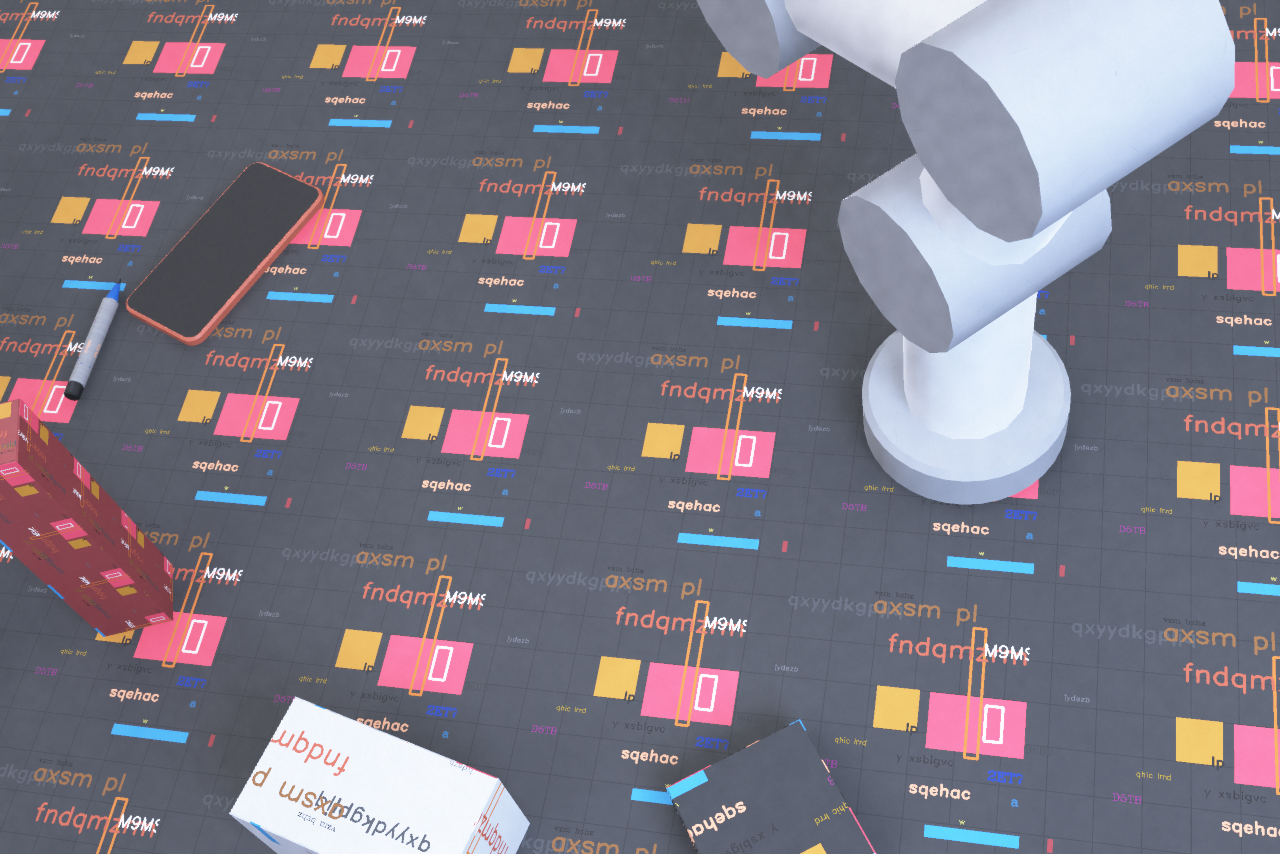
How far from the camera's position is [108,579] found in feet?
2.90

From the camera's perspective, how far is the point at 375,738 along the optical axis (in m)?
0.80

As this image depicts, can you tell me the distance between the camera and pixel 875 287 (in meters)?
0.79

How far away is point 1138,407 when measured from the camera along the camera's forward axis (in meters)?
0.91

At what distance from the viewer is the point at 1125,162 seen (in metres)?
0.61

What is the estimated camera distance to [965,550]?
0.88 meters

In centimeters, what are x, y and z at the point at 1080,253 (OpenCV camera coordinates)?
(21.3, -8.4, 75.6)

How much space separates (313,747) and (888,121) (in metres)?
0.56

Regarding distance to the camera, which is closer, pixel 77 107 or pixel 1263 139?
pixel 1263 139

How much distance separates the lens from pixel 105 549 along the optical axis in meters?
0.86

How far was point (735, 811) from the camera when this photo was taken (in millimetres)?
797

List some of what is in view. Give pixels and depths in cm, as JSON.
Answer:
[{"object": "pen", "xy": [92, 344], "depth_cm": 104.5}]

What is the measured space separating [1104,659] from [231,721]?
19.22 inches

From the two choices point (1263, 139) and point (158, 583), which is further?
point (1263, 139)

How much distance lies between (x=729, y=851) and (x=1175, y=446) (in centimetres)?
34.8

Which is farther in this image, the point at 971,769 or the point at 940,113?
the point at 971,769

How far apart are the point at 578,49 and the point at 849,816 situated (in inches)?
23.73

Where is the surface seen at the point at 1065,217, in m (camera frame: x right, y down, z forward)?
(0.190, -0.094, 0.699)
